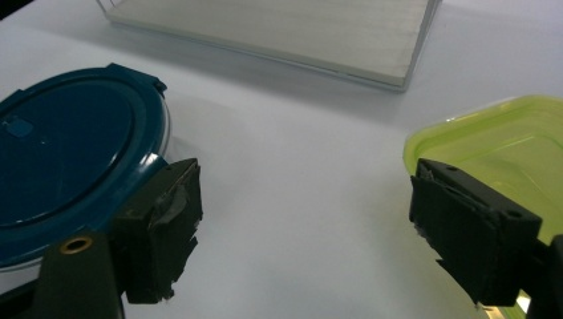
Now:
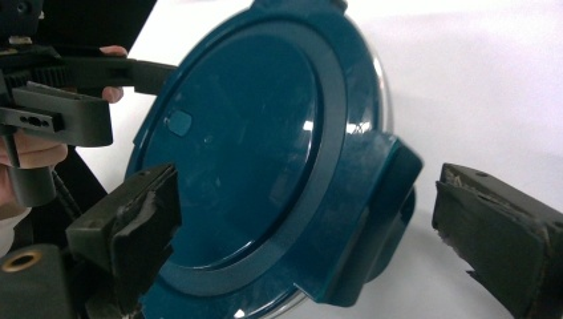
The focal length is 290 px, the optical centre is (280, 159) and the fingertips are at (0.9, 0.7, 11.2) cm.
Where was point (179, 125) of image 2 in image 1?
[19, 129]
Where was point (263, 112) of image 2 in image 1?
[92, 134]
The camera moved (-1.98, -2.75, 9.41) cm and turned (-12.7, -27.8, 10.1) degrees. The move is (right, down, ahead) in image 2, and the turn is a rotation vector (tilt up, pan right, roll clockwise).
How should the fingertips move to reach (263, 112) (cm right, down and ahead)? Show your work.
Match in image 1: (92, 134)
Lens distortion: small, but there's too little parallax to triangulate reliably
Estimated depth ~ 11.2 cm
Right of the camera = (x - centre x) * depth / focal length = (263 - 280) * 11.2 / 290 = -0.7 cm
Down from the camera = (y - centre y) * depth / focal length = (112 - 159) * 11.2 / 290 = -1.8 cm
From the fingertips = (right, down, depth) - fingertips = (-0.7, -1.8, 11.2) - (0.9, 0.7, 11.2) = (-1.6, -2.5, 0.0) cm
Between the fingers? no
